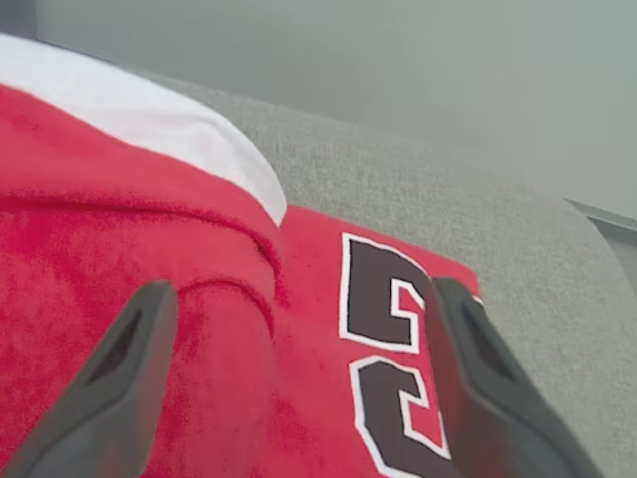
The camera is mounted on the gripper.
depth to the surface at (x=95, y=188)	13.6cm
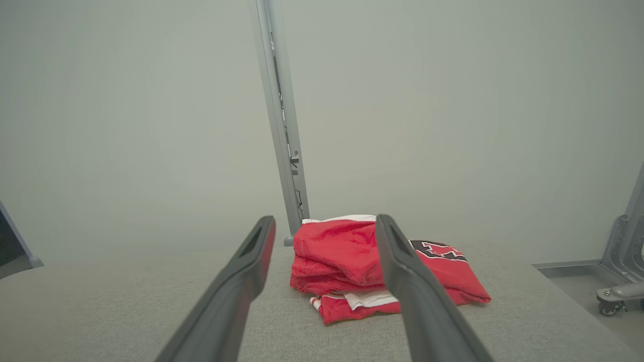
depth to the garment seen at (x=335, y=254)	31.0cm
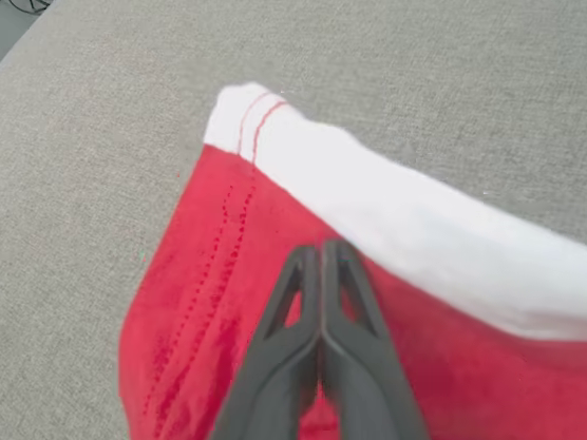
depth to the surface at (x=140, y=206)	25.6cm
